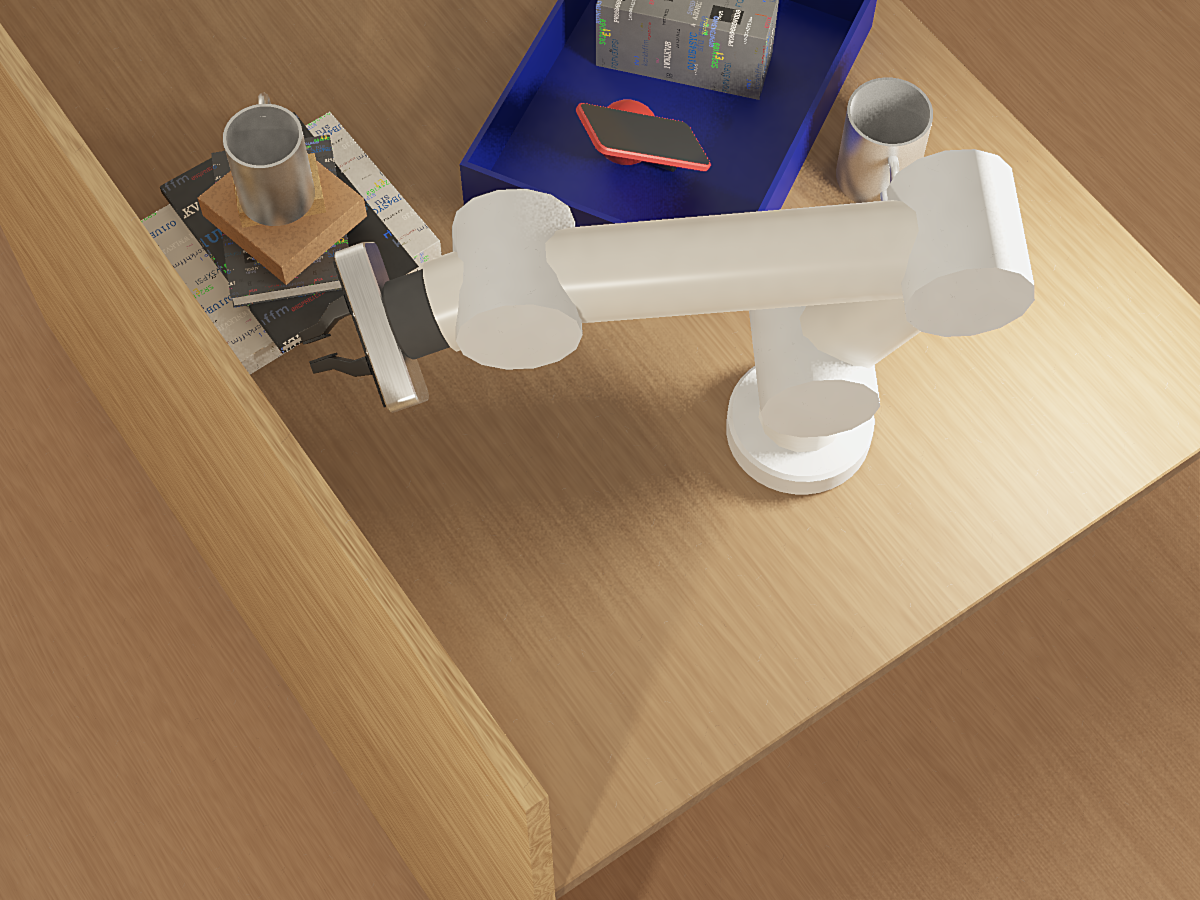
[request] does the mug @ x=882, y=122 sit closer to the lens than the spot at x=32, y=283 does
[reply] Yes.
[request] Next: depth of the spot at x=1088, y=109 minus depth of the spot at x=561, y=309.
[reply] 4.8ft.
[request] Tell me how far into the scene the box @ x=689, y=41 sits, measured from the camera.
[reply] 6.8ft.
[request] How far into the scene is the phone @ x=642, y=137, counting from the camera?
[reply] 6.5ft.
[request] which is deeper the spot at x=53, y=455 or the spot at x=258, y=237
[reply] The spot at x=53, y=455.
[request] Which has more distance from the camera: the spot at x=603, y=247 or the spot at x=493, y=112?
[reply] The spot at x=493, y=112.
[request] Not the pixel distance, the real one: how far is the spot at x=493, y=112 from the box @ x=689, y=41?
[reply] 0.7ft.
